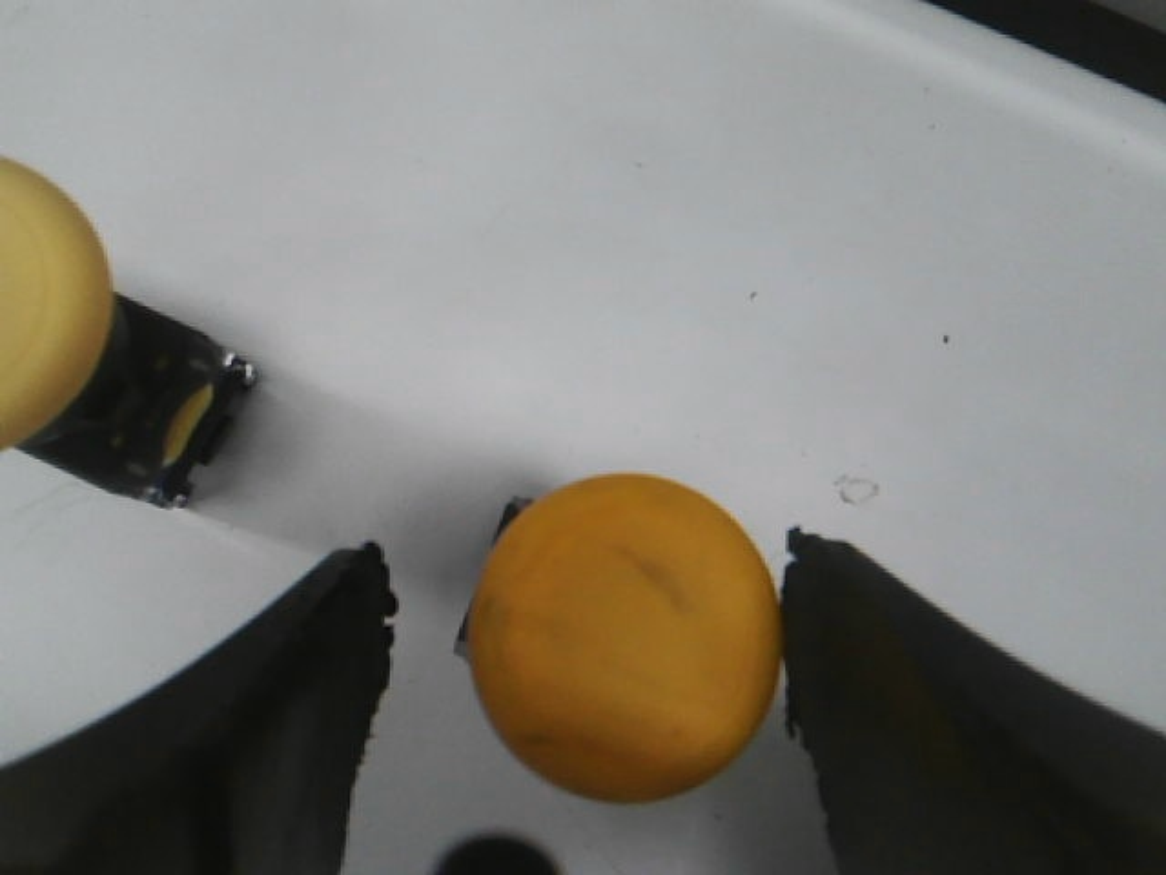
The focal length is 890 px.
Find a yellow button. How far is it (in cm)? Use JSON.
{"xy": [625, 618], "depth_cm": 10.6}
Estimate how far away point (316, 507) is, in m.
0.176
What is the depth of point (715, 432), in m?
0.189
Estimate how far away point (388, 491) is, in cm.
17.9
